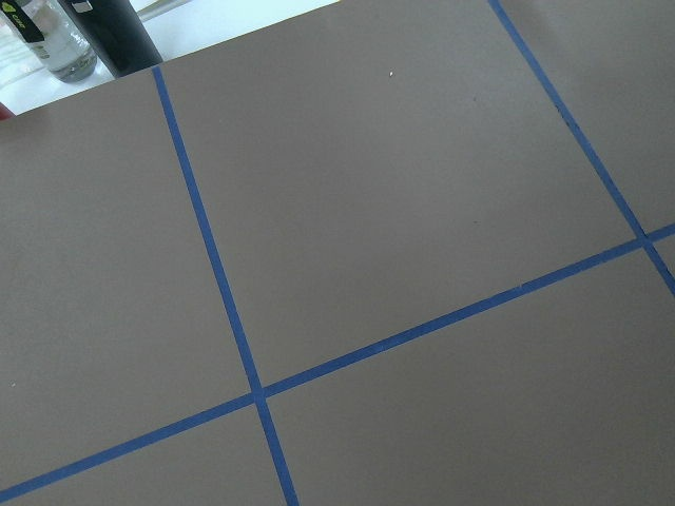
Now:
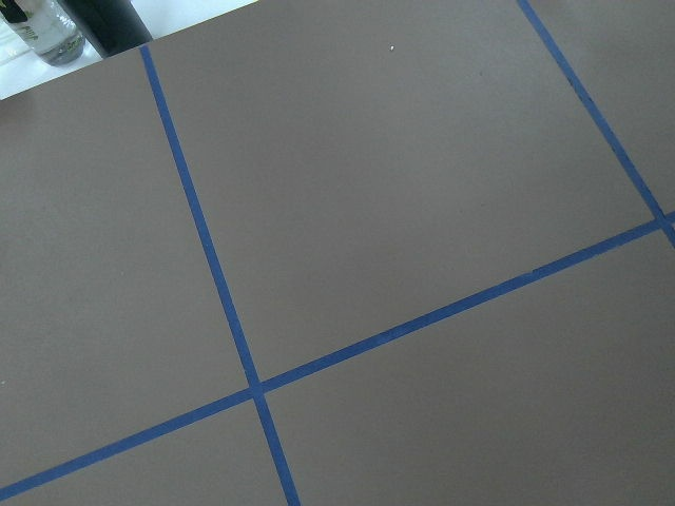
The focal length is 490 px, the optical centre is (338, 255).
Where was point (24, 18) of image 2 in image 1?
[41, 38]
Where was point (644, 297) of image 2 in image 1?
[627, 311]
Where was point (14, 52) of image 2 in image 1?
[27, 69]
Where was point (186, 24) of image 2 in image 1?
[194, 46]
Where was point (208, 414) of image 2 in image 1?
[211, 418]
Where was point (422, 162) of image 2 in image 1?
[419, 181]
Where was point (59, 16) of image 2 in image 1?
[73, 35]
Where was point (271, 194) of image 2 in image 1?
[275, 208]
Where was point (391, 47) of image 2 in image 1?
[391, 73]
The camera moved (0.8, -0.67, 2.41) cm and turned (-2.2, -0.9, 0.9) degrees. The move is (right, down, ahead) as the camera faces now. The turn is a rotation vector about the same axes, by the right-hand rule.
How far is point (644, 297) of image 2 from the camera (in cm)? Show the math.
Same point in image 1: (627, 311)
Lens distortion: small
Without the rotation = (627, 311) rotated by (2.2, 0.9, -0.9) degrees = (637, 288)
Disparity in y = 288 − 297 = -9 px, too small to triangulate
Estimated depth ≈ 43.4 cm
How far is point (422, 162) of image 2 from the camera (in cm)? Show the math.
Same point in image 1: (419, 181)
Lens distortion: small
Without the rotation = (419, 181) rotated by (2.2, 0.9, -0.9) degrees = (426, 160)
Disparity in x = 426 − 422 = 4 px, too small to triangulate
Estimated depth ≈ 48.5 cm
